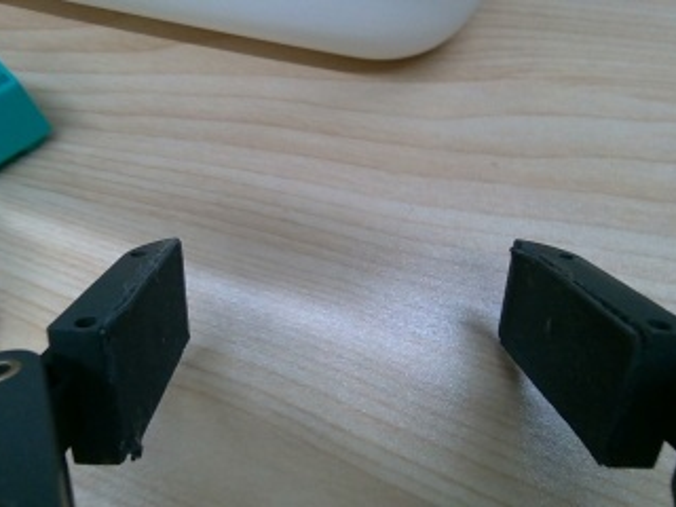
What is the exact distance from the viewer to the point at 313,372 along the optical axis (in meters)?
0.103

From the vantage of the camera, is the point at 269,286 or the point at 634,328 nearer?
the point at 634,328

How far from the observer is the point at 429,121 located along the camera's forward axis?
5.54 inches

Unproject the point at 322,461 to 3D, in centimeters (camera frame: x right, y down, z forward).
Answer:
(-0.3, 4.3, 9.4)

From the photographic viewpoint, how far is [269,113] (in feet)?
0.465

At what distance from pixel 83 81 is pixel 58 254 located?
0.222 feet

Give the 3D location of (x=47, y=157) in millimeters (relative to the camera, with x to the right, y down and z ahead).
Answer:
(-88, -29, 132)

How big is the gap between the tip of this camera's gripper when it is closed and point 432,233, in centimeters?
2.8

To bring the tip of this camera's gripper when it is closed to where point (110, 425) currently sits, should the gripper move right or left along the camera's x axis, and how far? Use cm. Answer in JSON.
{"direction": "left", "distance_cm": 3.2}

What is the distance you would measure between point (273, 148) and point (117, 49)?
0.075m

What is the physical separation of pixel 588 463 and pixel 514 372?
21 millimetres

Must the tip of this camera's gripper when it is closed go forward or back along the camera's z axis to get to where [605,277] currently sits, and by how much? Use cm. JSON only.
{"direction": "back", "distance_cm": 3.6}

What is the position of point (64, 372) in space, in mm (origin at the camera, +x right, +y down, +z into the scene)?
(-37, 16, 60)

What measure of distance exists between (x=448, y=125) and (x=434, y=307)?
5.9cm

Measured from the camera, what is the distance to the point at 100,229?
12.0 cm

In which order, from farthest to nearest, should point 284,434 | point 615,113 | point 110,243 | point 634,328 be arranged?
point 615,113, point 110,243, point 284,434, point 634,328

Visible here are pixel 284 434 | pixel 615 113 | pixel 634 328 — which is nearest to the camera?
pixel 634 328

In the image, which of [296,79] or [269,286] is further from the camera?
[296,79]

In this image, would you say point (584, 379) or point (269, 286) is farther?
point (269, 286)

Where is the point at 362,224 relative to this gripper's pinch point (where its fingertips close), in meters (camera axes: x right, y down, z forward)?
(0.006, -0.014, 0.009)

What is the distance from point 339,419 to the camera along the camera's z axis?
9.8 cm

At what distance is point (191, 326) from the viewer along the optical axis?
0.353 ft

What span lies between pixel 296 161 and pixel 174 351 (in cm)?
7.0

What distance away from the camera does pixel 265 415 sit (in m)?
0.098

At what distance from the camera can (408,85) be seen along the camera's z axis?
148mm

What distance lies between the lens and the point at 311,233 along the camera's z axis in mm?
121

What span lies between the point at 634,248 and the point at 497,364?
49mm
